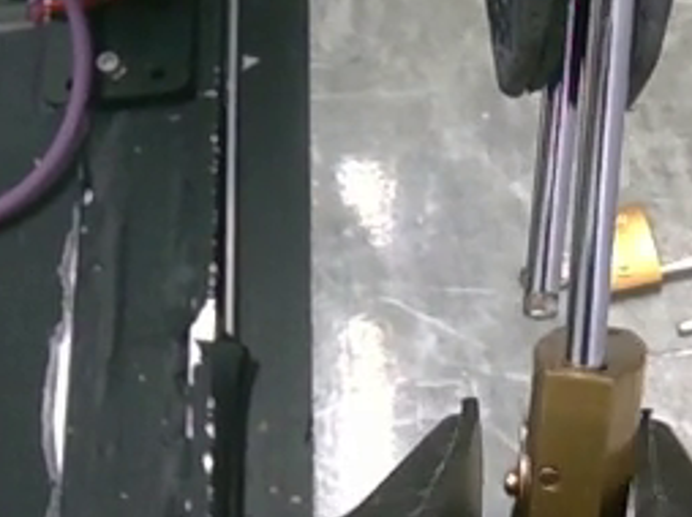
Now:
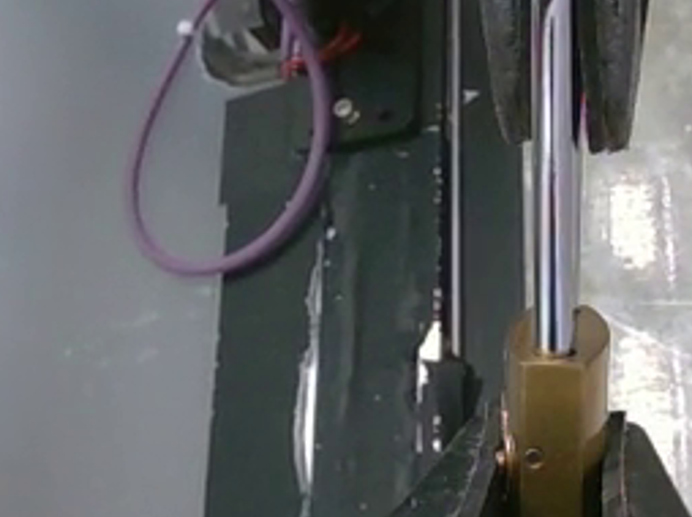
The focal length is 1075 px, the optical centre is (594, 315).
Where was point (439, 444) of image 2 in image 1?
[216, 429]
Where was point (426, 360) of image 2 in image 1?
[199, 339]
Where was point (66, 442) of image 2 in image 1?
out of view
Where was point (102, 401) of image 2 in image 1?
out of view
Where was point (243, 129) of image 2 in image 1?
out of view
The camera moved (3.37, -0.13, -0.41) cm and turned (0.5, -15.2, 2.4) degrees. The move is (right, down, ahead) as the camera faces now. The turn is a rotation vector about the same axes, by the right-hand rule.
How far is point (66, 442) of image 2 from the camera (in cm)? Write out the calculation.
Match in image 1: out of view, so can't triangulate
Depth ≈ 53.2 cm
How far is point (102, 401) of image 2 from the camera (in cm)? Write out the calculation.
Match in image 1: out of view, so can't triangulate
Depth ≈ 53.5 cm
